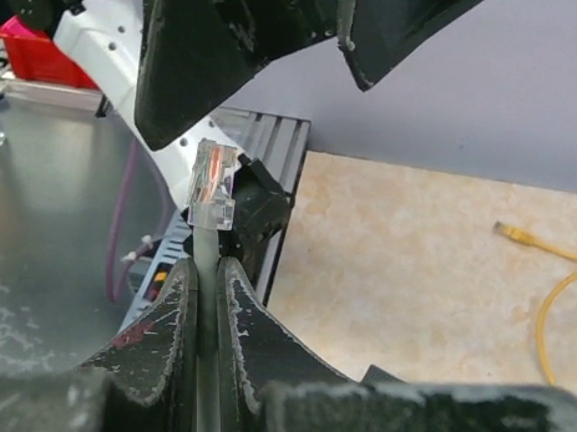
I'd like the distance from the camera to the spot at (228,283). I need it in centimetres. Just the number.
12.0
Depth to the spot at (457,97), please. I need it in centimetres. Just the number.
72.3
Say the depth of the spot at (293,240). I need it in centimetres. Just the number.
62.8
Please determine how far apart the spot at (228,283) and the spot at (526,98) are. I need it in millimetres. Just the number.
686
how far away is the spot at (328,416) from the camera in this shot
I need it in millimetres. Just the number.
33
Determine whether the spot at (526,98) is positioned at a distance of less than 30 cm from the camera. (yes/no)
No
